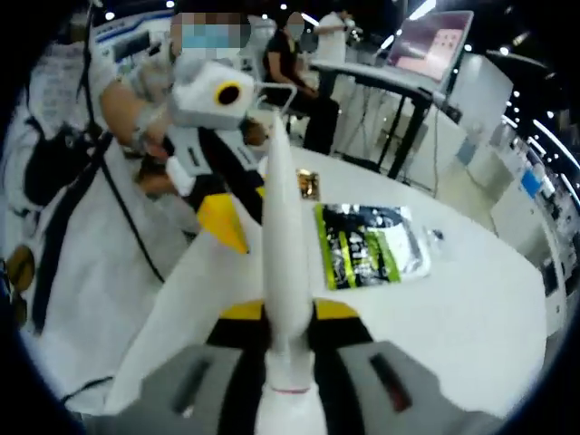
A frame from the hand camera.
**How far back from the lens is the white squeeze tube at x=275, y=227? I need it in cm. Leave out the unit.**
8.6

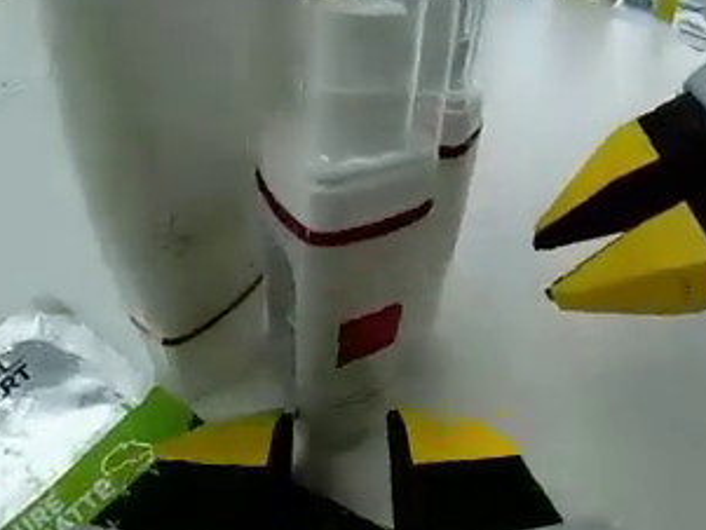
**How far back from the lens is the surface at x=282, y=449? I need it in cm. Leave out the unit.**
9.8

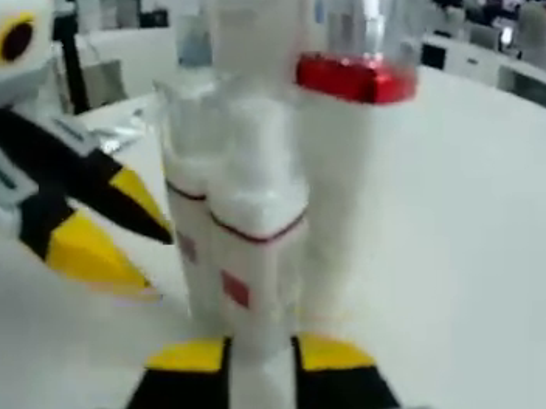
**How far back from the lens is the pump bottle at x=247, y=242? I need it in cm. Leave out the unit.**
10.2

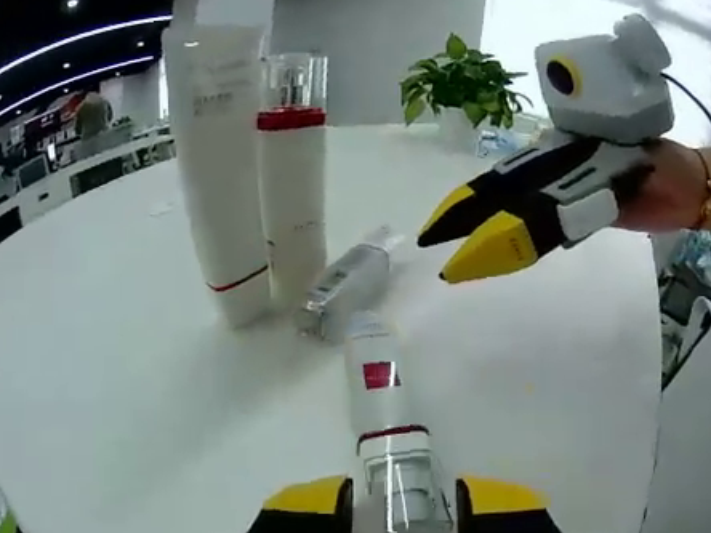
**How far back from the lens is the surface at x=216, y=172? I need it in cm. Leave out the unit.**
16.5

